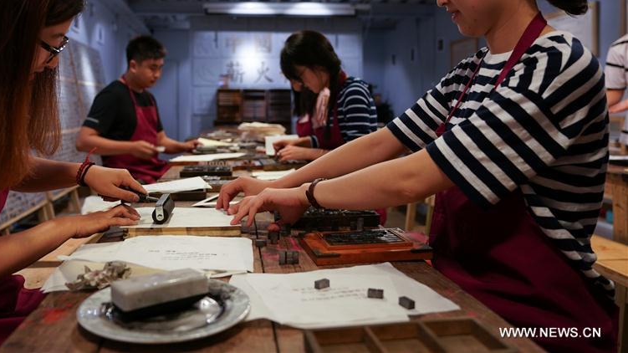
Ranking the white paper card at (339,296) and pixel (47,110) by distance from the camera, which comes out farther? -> Pixel (47,110).
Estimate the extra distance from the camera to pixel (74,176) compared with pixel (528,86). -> Around 47.1 cm.
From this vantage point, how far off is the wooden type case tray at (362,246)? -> Around 111.0 cm.
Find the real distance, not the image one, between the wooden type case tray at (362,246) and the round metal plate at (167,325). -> Around 42.6 cm.
